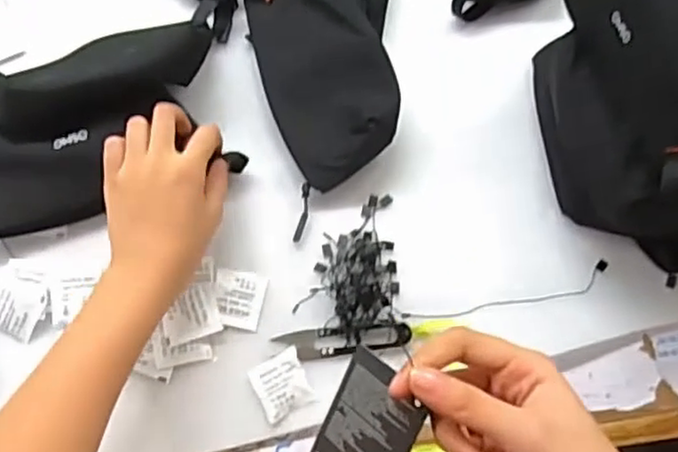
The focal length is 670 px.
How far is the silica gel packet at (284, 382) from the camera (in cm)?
48.1
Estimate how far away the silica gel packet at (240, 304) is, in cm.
50.7
